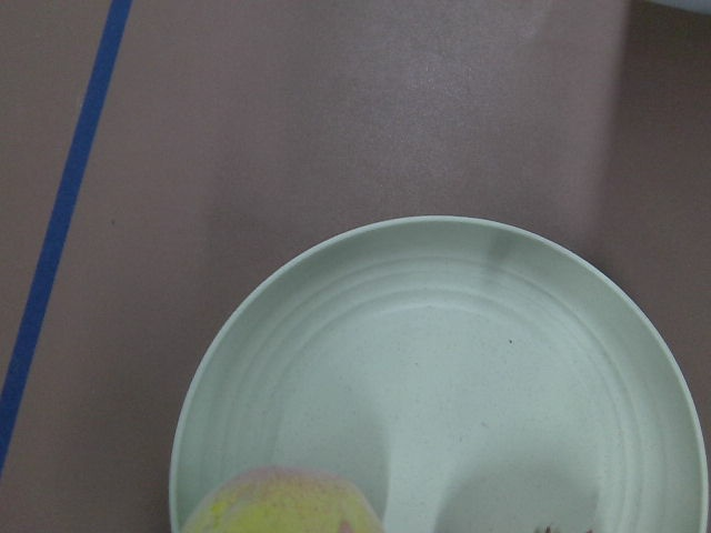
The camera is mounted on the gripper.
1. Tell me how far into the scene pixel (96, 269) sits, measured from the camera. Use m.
About 0.248 m
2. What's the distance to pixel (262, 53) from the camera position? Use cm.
About 25.8 cm
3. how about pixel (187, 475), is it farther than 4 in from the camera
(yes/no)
Yes
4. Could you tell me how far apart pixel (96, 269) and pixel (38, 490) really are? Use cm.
About 10.7 cm
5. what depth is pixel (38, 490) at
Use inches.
About 9.5 in
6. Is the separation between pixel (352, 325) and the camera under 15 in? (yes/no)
Yes
